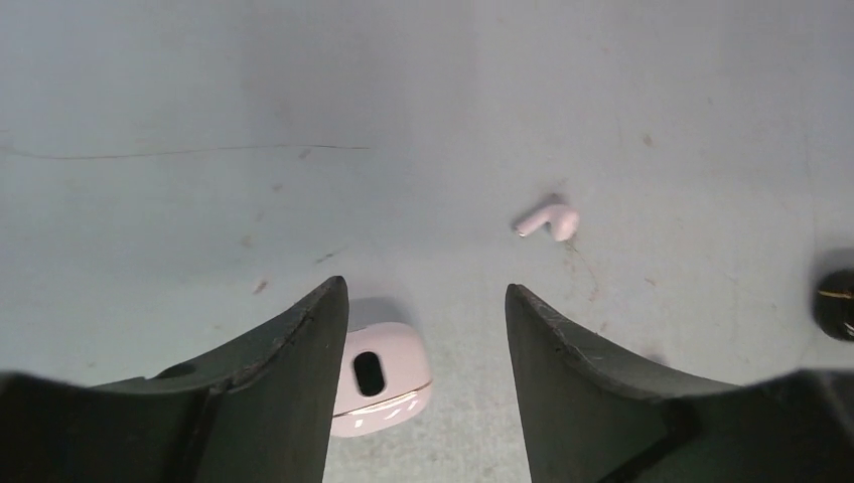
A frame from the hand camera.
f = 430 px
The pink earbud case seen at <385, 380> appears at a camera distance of 190 millimetres.
